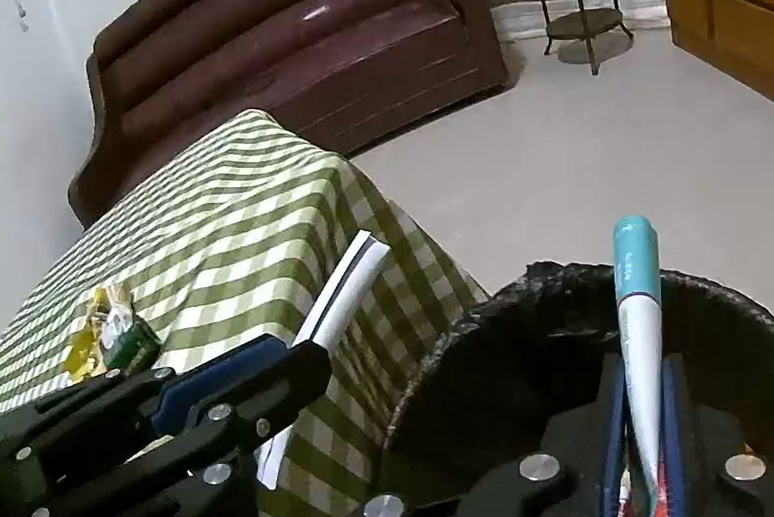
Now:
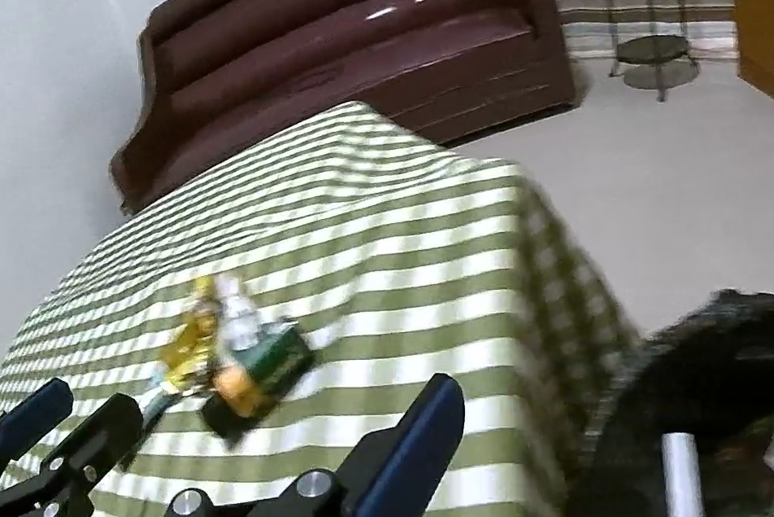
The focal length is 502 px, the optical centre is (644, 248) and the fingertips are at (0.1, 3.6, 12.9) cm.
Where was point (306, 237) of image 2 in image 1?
[173, 245]
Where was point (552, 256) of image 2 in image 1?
[387, 241]
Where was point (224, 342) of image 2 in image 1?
[100, 344]
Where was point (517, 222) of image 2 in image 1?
[316, 213]
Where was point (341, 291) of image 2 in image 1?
[184, 291]
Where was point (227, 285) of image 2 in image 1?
[113, 294]
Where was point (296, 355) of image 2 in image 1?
[143, 349]
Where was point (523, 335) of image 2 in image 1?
[292, 320]
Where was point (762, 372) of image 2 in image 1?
[587, 349]
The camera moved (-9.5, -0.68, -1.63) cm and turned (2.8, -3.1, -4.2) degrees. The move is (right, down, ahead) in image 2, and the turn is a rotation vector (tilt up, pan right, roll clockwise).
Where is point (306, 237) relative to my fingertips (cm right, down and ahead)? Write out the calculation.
Match in image 1: (173, 245)
Lens distortion: too large to triangulate
Estimated depth ≈ 25.8 cm
Right of the camera ≈ -20.9 cm
Down from the camera ≈ -0.7 cm
Offset = (right, down, depth) - fingertips = (-20.9, -0.7, 25.8) - (0.1, 3.6, 12.9) = (-21.0, -4.3, 12.9) cm
Between the fingers? no
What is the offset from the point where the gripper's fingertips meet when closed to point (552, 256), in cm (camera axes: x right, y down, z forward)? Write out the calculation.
Match in image 1: (387, 241)
Lens distortion: too large to triangulate
Estimated depth ≈ 33.0 cm
Right of the camera = (x - centre x) · depth / focal length = (552 - 644) · 33.0 / 502 = -6.0 cm
Down from the camera = (y - centre y) · depth / focal length = (256 - 248) · 33.0 / 502 = 0.5 cm
Offset = (right, down, depth) - fingertips = (-6.0, 0.5, 33.0) - (0.1, 3.6, 12.9) = (-6.1, -3.1, 20.1) cm
Between the fingers? no
